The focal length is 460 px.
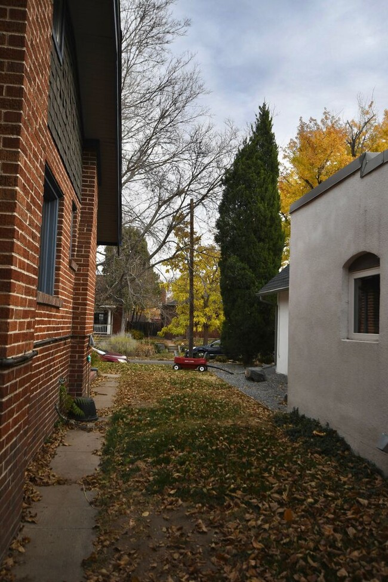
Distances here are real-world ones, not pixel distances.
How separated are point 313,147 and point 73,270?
62.7 feet

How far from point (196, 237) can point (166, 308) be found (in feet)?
40.7

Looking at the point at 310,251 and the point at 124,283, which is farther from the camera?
the point at 124,283

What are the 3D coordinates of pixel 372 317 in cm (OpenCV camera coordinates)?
(226, 34, 590)

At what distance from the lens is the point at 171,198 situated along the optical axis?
980 inches

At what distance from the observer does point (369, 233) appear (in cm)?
578

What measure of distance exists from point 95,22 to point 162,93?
57.4 ft

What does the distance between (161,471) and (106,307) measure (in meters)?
32.6

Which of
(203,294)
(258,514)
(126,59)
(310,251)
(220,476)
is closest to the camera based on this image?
(258,514)

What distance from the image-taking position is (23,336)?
346cm

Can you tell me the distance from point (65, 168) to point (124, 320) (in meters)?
26.7

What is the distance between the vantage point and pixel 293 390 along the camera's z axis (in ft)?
26.8

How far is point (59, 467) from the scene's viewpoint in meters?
5.21

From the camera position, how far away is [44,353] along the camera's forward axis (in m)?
5.66

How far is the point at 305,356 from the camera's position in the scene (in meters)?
7.64

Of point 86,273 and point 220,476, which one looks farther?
point 86,273

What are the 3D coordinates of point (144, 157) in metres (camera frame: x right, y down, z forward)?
(-2.51, -6.81, 23.64)

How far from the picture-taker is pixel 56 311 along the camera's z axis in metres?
6.39

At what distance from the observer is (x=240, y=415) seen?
866 centimetres

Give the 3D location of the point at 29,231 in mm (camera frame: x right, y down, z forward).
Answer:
(-1251, -450, 3533)

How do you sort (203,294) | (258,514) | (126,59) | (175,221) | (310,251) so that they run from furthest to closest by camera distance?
(203,294) → (175,221) → (126,59) → (310,251) → (258,514)

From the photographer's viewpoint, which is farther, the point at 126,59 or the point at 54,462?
the point at 126,59

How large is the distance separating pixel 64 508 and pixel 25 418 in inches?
42.7
